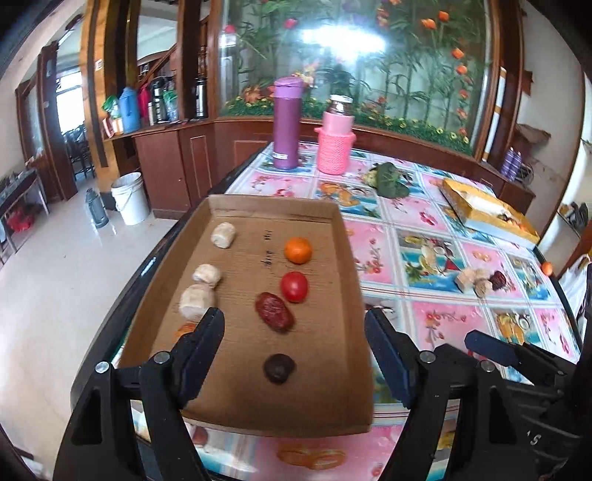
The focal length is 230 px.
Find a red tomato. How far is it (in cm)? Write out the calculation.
Position in the image: (292, 284)
Endpoints: (294, 271), (294, 302)
Apparent size = 302 - 271 = 31 px
Physical size ~ 3.1 cm
Depth = focal length * physical size / apparent size = 230 * 3.1 / 31 = 23.0 cm
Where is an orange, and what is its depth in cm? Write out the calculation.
Position in the image: (296, 249)
Endpoints: (284, 250), (312, 250)
Apparent size = 312 - 284 = 28 px
Physical size ~ 3.3 cm
Depth = focal length * physical size / apparent size = 230 * 3.3 / 28 = 27.1 cm
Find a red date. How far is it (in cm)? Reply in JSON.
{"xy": [270, 308], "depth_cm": 20.3}
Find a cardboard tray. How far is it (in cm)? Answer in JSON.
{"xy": [325, 398], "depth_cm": 16.3}
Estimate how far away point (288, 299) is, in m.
0.228
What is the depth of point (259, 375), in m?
0.176
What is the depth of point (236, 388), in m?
0.165
